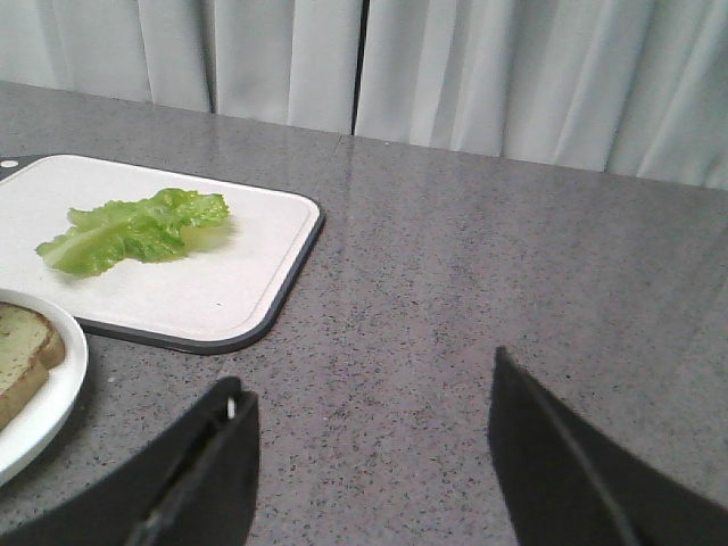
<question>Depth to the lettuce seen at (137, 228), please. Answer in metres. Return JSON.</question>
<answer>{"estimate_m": 0.471}</answer>
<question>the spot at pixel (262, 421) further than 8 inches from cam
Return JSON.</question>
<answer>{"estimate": true}</answer>
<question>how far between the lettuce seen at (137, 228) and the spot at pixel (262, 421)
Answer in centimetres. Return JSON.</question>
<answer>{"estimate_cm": 22.2}</answer>
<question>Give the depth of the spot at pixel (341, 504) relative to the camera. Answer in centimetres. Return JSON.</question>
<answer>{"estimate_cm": 30.0}</answer>
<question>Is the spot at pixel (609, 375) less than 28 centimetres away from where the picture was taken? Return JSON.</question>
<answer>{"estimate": false}</answer>
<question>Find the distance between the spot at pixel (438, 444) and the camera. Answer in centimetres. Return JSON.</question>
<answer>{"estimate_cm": 33.9}</answer>
